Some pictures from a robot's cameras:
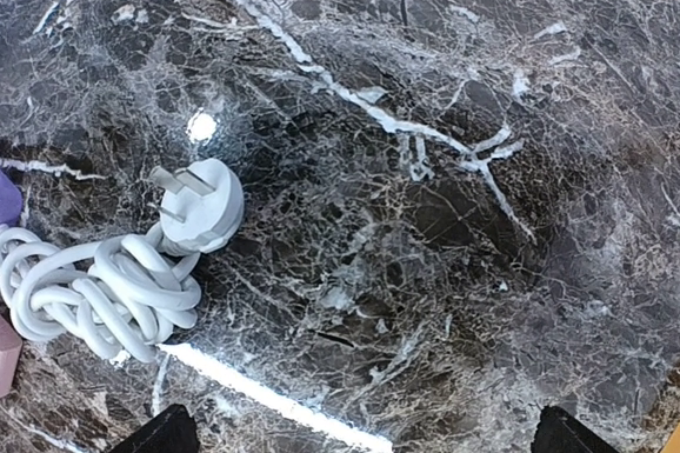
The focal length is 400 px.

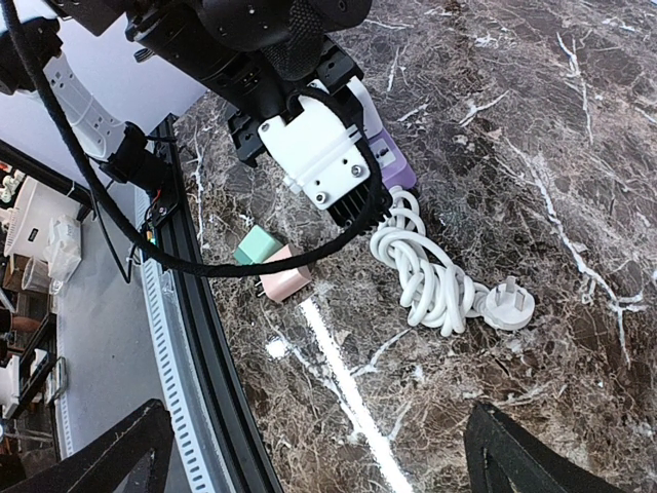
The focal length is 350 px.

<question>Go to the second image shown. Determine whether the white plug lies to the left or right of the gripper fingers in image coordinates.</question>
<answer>Right.</answer>
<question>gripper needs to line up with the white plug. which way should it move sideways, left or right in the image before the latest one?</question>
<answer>Left.</answer>
